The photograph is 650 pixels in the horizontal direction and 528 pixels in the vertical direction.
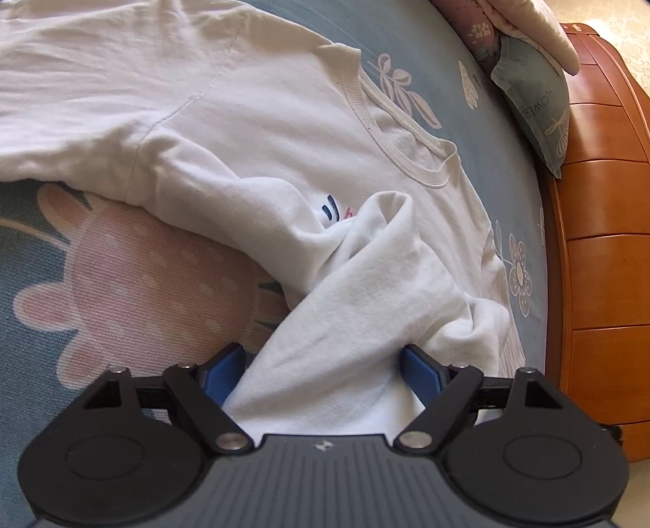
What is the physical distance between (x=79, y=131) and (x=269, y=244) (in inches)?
4.08

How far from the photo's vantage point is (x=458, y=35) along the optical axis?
549mm

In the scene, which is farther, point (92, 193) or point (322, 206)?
point (322, 206)

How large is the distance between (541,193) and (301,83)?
90.0cm

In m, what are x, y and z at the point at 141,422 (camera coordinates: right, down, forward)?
(-0.044, 0.038, 0.059)

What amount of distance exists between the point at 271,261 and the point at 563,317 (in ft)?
2.75

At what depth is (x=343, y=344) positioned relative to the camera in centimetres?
12.6

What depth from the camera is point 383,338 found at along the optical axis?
0.428 ft

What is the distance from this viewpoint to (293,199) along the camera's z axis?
0.451ft

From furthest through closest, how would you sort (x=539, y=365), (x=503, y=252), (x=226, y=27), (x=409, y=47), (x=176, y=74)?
(x=539, y=365), (x=503, y=252), (x=409, y=47), (x=226, y=27), (x=176, y=74)

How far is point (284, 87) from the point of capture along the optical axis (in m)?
0.19

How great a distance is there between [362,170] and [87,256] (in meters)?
0.19

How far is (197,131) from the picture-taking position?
14.3 centimetres

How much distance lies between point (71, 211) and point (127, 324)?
5.7 cm

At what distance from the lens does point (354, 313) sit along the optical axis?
13.0 centimetres

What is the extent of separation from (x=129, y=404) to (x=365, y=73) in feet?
0.99

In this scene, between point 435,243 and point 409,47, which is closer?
point 435,243

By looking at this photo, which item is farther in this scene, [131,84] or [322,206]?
[322,206]

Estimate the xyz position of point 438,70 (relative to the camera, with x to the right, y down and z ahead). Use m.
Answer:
(0.169, -0.291, 0.381)

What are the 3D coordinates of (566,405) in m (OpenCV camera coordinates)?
(0.068, 0.039, 0.062)

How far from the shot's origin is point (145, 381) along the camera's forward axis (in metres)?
0.08

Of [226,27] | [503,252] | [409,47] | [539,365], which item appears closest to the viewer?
[226,27]

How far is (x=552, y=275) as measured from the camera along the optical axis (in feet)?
2.29
